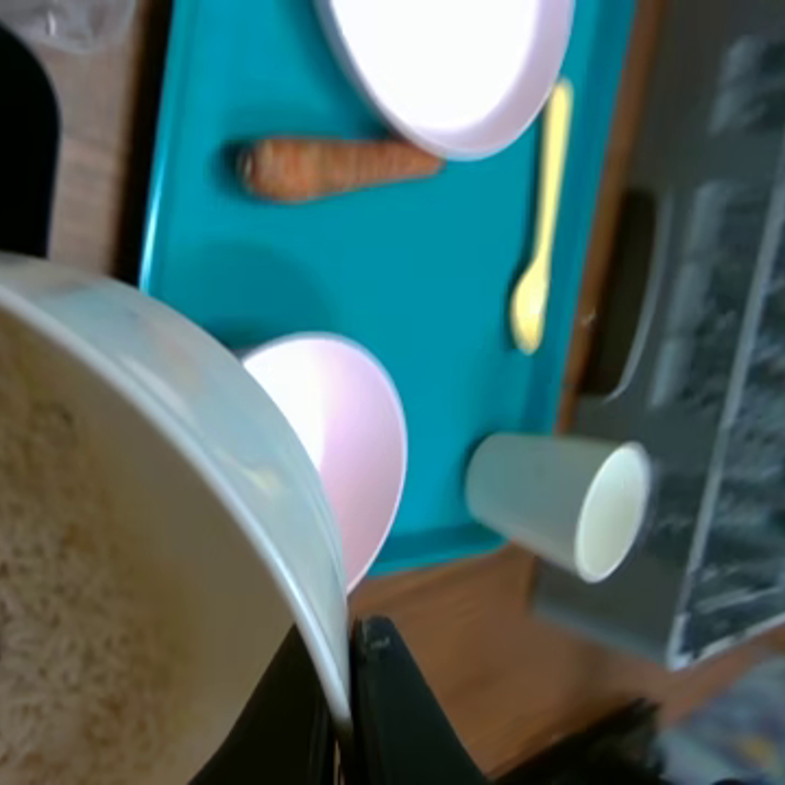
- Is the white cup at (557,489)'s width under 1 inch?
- No
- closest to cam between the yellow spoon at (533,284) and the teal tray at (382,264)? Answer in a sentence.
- The nearer to the camera, of the yellow spoon at (533,284) and the teal tray at (382,264), is the teal tray.
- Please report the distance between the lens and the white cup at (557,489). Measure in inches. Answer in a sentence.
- The depth at the white cup at (557,489) is 14.8 inches.
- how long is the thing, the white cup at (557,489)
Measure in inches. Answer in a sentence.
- At its longest, the white cup at (557,489) measures roughly 4.0 inches.
